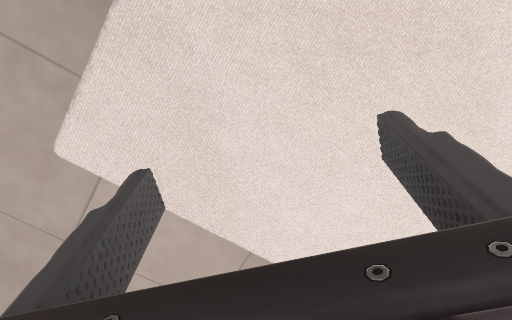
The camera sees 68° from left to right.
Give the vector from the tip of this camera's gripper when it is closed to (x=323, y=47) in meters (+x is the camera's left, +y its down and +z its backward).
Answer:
(-0.071, -0.128, -0.239)

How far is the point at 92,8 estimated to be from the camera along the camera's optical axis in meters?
1.10

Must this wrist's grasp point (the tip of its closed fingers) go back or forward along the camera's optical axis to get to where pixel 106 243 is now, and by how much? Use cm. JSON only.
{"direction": "back", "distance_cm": 5.4}

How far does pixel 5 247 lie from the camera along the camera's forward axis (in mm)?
1415

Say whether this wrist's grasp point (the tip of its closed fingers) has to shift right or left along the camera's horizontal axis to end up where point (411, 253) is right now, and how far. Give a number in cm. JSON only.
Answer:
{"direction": "right", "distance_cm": 2.3}

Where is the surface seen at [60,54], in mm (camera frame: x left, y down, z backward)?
(594, -320, -1151)

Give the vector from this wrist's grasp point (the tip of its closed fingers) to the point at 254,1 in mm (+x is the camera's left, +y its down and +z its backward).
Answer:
(6, -172, -222)

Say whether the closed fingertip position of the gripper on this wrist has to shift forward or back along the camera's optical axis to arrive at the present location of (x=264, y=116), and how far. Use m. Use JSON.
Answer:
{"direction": "forward", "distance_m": 0.269}

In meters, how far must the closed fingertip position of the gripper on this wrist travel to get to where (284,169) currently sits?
0.30

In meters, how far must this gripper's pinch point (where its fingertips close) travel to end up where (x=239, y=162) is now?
0.29

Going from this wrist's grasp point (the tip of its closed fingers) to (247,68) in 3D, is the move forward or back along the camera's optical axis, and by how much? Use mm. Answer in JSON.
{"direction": "forward", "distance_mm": 248}

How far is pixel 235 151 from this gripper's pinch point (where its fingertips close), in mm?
288

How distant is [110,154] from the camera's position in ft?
1.56

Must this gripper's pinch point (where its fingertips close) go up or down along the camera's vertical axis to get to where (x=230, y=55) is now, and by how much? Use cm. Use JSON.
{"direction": "up", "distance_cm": 12.0}

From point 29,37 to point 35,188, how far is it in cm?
51.1

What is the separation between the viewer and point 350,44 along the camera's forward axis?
42.3cm

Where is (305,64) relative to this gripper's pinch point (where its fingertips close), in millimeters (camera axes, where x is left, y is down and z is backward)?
(-52, -111, -246)

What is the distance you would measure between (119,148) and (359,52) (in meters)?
0.31

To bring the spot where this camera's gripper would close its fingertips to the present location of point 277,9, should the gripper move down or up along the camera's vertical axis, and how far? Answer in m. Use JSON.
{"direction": "up", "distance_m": 0.165}

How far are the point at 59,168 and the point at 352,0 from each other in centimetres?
119.3
